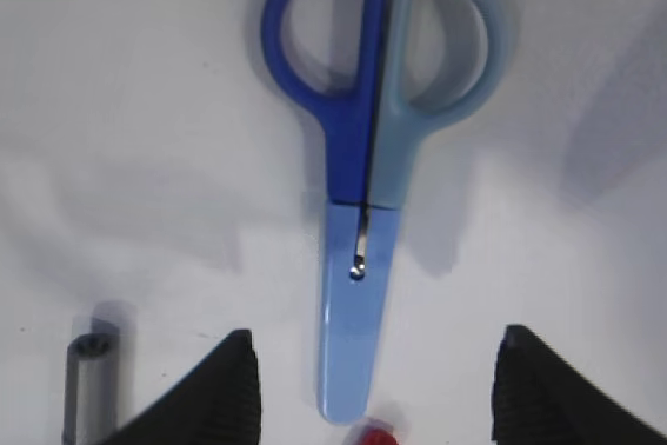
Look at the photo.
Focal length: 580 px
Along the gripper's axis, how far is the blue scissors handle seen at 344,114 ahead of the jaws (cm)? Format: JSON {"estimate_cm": 2.9}
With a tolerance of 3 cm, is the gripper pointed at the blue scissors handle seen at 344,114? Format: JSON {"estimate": false}
